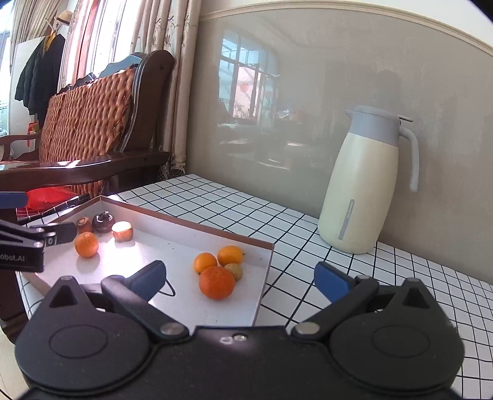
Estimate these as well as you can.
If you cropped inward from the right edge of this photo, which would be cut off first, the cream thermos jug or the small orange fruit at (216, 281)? The cream thermos jug
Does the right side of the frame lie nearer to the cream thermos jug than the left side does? Yes
